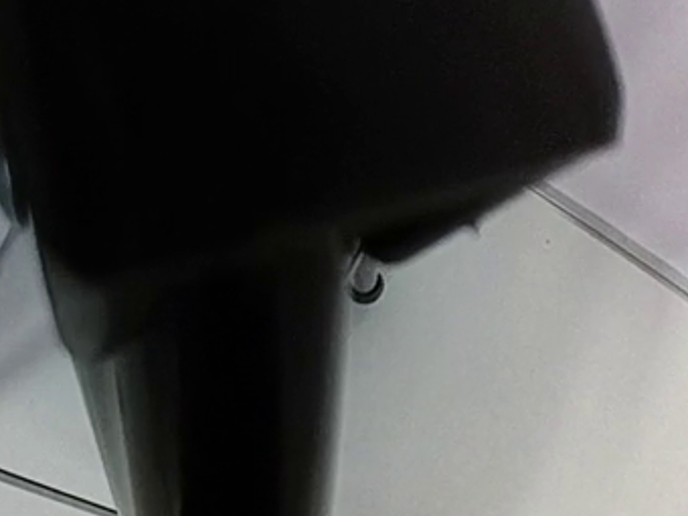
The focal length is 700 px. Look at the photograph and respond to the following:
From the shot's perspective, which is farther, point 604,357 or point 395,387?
point 604,357

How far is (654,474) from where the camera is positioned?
1.161 feet

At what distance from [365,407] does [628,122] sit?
22.6 cm

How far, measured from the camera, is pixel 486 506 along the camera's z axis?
12.74 inches

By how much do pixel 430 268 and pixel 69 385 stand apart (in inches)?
7.89

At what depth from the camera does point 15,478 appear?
0.27m

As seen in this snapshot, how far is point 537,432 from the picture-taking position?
35.1 centimetres

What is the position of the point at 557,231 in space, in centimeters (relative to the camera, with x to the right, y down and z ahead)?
(13.4, -1.5, 42.4)

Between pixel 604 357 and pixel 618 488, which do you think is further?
pixel 604 357

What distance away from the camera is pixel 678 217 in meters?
0.42

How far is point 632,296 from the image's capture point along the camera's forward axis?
412mm

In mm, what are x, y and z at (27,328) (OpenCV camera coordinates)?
(-151, 37, 310)

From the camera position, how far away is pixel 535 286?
0.40 meters

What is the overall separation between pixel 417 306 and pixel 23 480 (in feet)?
0.71

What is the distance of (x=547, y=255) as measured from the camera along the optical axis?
412 millimetres

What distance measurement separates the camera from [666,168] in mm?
397

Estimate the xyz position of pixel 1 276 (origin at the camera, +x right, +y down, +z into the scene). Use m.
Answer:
(-0.170, 0.012, 0.318)

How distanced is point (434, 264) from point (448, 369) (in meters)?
0.06

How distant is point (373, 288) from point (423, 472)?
101 millimetres
